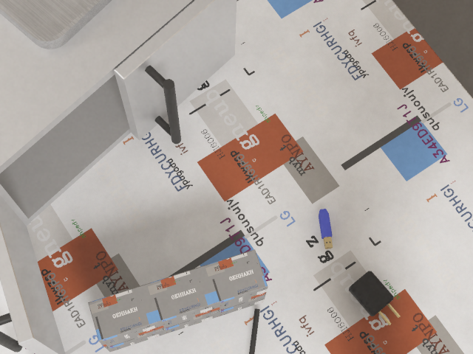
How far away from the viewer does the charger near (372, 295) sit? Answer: ~0.899 meters.
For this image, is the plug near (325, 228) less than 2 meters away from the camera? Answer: Yes.
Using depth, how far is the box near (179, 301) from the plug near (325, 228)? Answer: ~0.195 meters.
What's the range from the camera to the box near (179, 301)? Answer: ~0.825 meters.
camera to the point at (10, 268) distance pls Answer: ~0.751 meters.
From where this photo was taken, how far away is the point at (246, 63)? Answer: ~1.001 meters.
